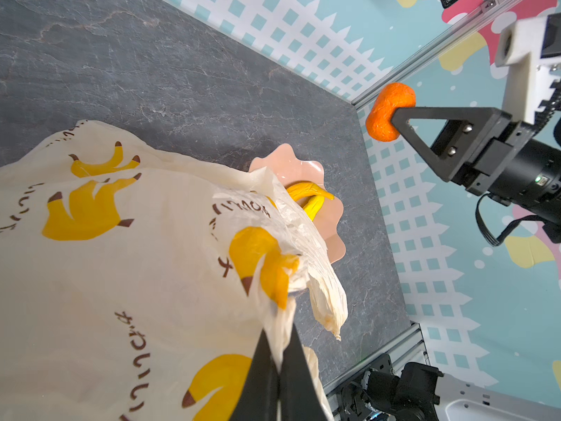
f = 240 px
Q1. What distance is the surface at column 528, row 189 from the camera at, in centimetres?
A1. Approx. 21.9 centimeters.

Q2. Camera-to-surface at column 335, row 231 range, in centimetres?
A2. Approx. 53.6 centimeters.

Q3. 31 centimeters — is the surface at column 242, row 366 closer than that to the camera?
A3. Yes.

